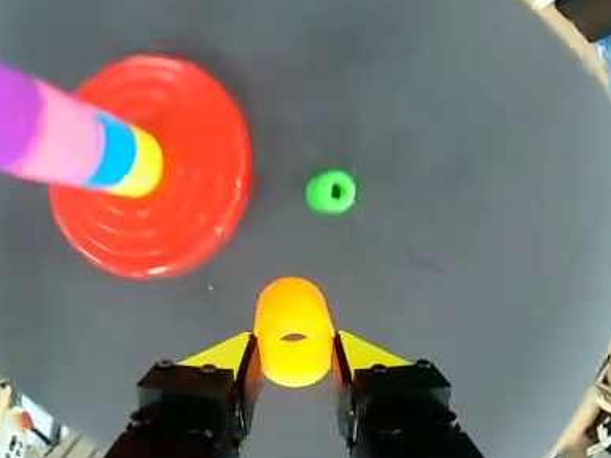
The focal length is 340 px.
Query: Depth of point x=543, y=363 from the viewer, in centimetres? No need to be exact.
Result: 31 cm
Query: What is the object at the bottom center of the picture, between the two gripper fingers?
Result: An orange cylindrical piece
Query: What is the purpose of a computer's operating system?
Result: An operating system manages a computer's hardware and provides services for the programs that run on it.
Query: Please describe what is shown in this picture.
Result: A gripper holds an orange cylindrical piece above a dark surface, on which there are a small green ring-like piece and a round red base with a stack of colorful pieces on it.
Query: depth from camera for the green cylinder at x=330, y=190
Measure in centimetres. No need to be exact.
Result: 21 cm
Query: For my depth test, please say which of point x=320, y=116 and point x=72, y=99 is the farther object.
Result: point x=320, y=116
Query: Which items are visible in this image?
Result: The image shows a gripper, an orange cylindrical piece, a green piece with a hole, and a red round base with a stack of purple, pink, blue and yellow pieces.
